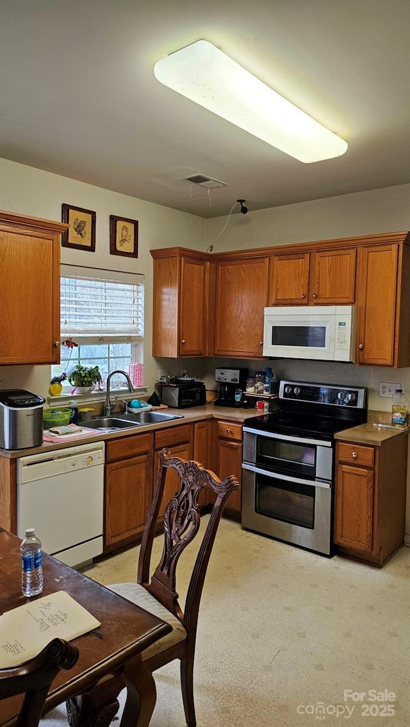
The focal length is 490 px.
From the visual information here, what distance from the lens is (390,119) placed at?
100.0 inches

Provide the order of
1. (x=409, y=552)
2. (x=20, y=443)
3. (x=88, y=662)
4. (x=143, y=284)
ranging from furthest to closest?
1. (x=143, y=284)
2. (x=409, y=552)
3. (x=20, y=443)
4. (x=88, y=662)

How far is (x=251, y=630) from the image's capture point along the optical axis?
8.53 feet

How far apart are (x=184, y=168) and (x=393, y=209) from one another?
5.26 feet

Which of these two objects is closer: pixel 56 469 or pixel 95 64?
pixel 95 64

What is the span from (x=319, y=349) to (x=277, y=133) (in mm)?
1695

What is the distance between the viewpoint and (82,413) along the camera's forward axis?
369cm

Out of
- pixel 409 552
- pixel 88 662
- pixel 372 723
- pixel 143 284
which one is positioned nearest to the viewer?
pixel 88 662

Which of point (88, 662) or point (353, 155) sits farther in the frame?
point (353, 155)

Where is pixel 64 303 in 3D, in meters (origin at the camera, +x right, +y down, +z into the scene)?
(-1.05, -0.45, 3.66)

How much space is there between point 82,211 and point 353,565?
3.19 meters

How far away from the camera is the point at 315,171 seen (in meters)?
3.35

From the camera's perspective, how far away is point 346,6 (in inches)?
66.2

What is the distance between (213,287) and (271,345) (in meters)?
0.88

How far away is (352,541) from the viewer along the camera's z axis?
3.32 meters

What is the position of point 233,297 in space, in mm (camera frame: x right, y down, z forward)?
(253, -589, 4359)

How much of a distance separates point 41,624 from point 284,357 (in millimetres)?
2894

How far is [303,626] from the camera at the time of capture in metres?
2.64

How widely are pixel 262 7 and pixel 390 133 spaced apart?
1303 millimetres

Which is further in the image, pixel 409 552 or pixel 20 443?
pixel 409 552

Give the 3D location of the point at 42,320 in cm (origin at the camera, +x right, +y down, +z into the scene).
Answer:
(-101, -27, 304)

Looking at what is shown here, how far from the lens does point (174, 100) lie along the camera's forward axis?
7.73 feet

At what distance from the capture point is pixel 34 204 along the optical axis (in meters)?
3.39
